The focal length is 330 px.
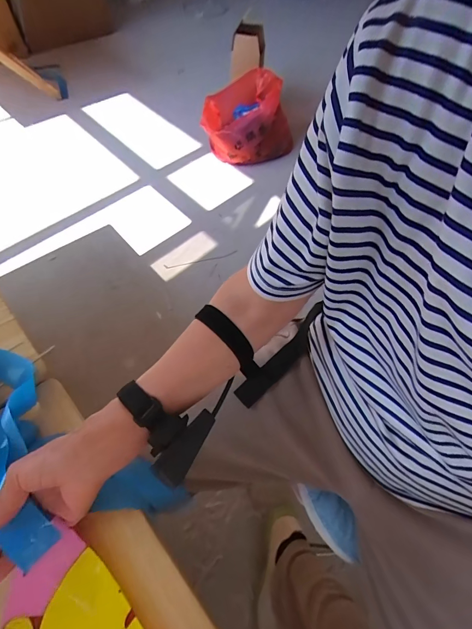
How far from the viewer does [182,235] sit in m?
1.32

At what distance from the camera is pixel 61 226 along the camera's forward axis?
1343 mm

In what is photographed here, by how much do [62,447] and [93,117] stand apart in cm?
194.3

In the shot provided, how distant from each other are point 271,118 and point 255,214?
42.4cm

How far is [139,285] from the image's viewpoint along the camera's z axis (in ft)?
3.91

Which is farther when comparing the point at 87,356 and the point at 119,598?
the point at 87,356

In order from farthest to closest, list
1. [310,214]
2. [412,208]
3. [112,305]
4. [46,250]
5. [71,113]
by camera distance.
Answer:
[71,113] → [46,250] → [112,305] → [310,214] → [412,208]

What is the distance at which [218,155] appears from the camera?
153.2cm

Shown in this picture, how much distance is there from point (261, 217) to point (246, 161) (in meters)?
0.34

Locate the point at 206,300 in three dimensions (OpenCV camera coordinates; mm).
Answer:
(-104, -49, 1165)

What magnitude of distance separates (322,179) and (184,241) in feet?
3.66

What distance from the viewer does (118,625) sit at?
0.32 meters

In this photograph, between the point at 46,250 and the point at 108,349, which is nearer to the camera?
the point at 108,349

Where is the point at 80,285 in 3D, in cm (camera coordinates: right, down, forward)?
(-53.8, -9.9, 115.3)

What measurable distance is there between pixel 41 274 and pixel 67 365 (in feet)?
1.25

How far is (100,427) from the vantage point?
0.32 metres

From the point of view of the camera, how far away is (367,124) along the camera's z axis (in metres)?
0.19

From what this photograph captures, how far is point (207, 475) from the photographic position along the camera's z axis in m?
0.44

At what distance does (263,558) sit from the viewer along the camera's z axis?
31.02 inches

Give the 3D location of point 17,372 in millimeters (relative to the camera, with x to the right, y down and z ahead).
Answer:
(-296, 79, 452)

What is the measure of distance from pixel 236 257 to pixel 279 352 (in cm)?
83.7

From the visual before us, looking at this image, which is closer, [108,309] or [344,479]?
[344,479]

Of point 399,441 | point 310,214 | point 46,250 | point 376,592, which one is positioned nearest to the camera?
point 310,214
